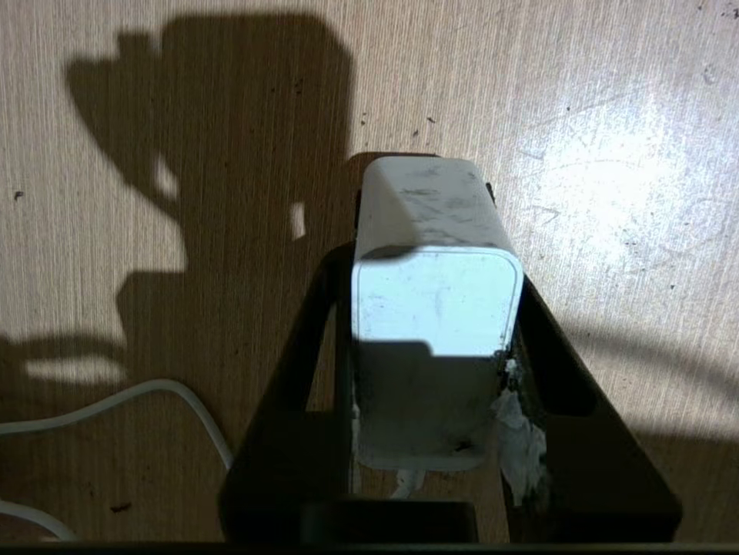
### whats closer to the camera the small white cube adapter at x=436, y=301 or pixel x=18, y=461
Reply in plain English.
The small white cube adapter at x=436, y=301, by the look of it.

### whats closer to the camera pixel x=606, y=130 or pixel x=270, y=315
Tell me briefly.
Pixel x=606, y=130, by the look of it.

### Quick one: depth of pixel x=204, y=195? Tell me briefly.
Depth: 5.8 inches.

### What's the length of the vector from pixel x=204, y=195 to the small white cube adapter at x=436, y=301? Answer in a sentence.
My estimate is 3.4 inches.

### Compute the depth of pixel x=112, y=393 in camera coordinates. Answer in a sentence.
It's roughly 6.6 inches from the lens.

